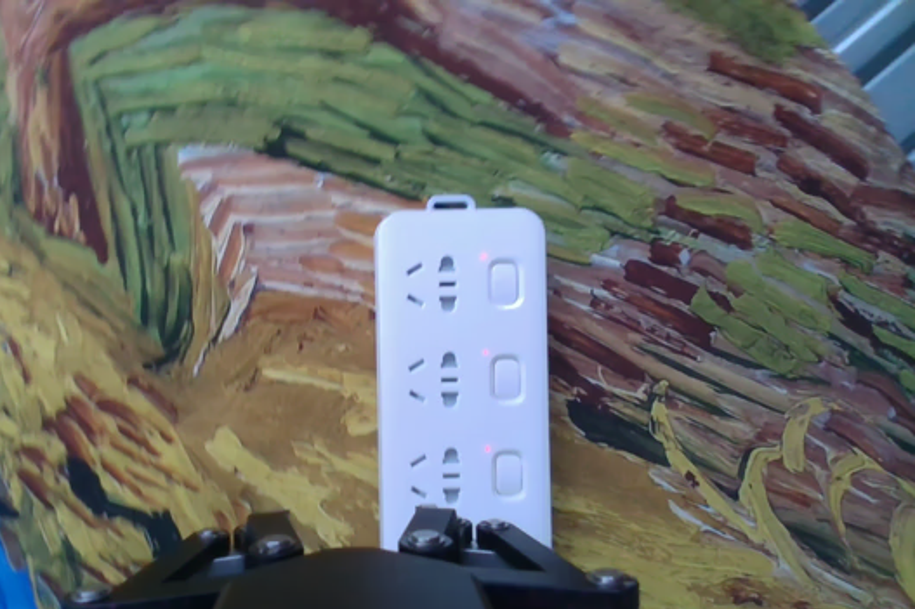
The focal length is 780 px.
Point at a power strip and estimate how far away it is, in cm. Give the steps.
Pixel: (460, 297)
Opposite edges: (377, 372), (545, 369)
Span in pixels = √((545 - 377)² + (372 - 369)²) = 168 px
Real span ≈ 7.3 cm
Depth = focal length · real span / span in pixels = 780 · 7.3 / 168 = 33.9 cm
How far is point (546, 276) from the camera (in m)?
0.341
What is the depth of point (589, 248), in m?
0.368
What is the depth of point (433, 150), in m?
0.364
